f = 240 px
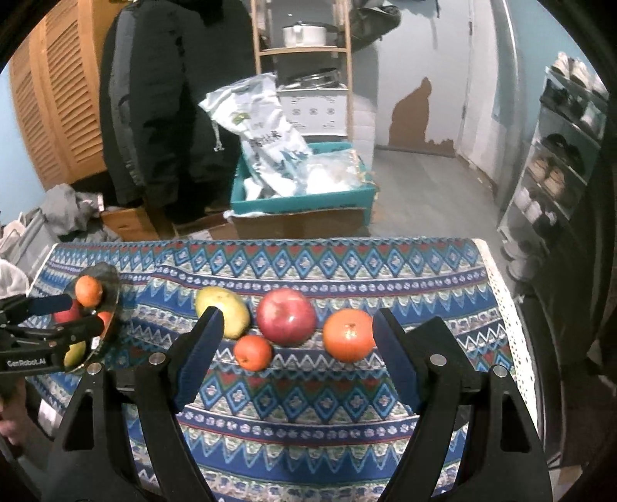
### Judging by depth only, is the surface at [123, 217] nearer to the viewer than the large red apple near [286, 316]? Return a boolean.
False

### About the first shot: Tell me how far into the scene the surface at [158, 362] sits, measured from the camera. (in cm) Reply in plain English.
The distance from the camera to the surface at [158, 362] is 6.8 cm.

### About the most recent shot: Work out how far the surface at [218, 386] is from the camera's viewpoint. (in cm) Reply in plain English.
From the look of it, the surface at [218, 386] is 25.3 cm from the camera.

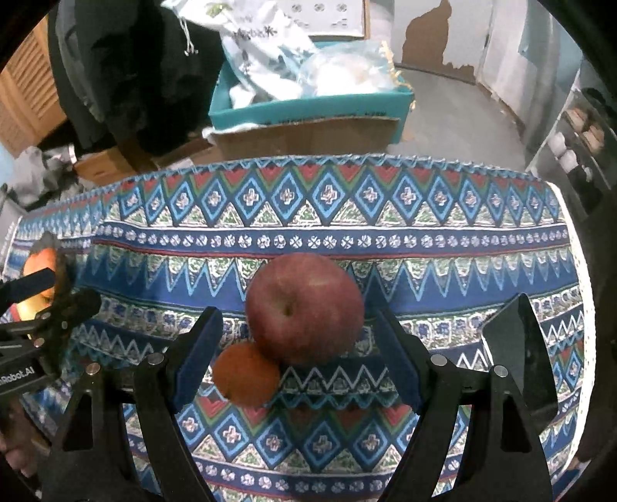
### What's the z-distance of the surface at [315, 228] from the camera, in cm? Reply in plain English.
Looking through the camera, the surface at [315, 228] is about 20.0 cm away.

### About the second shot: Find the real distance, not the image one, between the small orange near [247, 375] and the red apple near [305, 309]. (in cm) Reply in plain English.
Measured point to point, the small orange near [247, 375] and the red apple near [305, 309] are 5.6 cm apart.

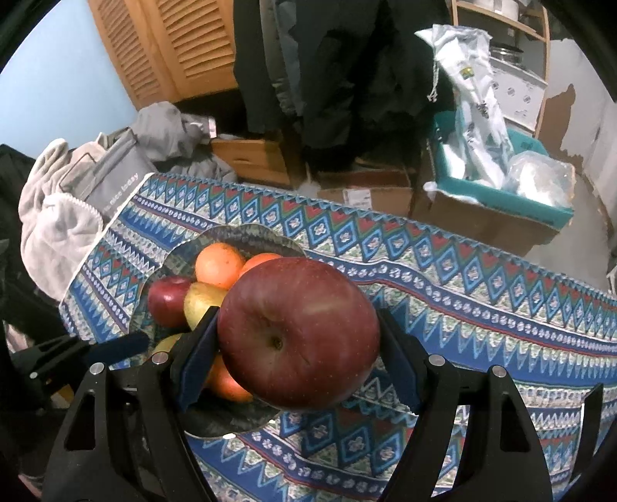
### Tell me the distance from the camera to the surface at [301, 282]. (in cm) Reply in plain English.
Along the camera's viewing axis, the surface at [301, 282] is 9.1 cm out.

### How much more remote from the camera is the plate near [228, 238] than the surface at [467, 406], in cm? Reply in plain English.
Taking the surface at [467, 406] as the reference, the plate near [228, 238] is farther away by 12.9 cm.

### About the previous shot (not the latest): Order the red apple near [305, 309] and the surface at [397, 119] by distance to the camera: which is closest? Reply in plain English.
Comparing the red apple near [305, 309] and the surface at [397, 119], the smaller distance from the camera belongs to the red apple near [305, 309].

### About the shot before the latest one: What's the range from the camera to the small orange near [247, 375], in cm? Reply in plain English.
Measured from the camera, the small orange near [247, 375] is 12.7 cm away.

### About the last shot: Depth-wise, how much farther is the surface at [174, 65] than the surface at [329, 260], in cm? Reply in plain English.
Behind the surface at [329, 260], at a greater camera distance, sits the surface at [174, 65], by 26.7 cm.

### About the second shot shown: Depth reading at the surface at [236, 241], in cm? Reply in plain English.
The depth at the surface at [236, 241] is 20.3 cm.

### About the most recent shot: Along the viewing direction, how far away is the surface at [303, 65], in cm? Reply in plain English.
The surface at [303, 65] sits 35.5 cm from the camera.

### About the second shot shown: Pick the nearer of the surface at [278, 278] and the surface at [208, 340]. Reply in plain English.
In the comparison between the surface at [278, 278] and the surface at [208, 340], the closer to the camera is the surface at [208, 340].

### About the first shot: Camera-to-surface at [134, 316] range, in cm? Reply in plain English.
The surface at [134, 316] has a depth from the camera of 29.1 cm.

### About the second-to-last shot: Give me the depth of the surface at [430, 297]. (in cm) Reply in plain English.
The surface at [430, 297] sits 17.3 cm from the camera.

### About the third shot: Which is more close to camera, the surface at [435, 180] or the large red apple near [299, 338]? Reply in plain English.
Between the surface at [435, 180] and the large red apple near [299, 338], the lens is nearest to the large red apple near [299, 338].

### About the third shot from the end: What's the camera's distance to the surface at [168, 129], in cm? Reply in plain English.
The surface at [168, 129] appears at a camera distance of 50.9 cm.

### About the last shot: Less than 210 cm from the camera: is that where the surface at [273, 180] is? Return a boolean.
True

